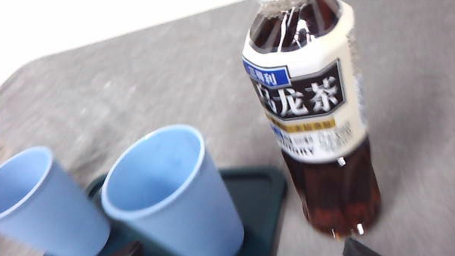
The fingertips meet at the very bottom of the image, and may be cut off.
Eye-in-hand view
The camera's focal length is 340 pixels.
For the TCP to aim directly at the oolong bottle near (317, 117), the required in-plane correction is 38 mm to the right and 33 mm up.
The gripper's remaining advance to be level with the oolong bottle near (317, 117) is 71 mm.
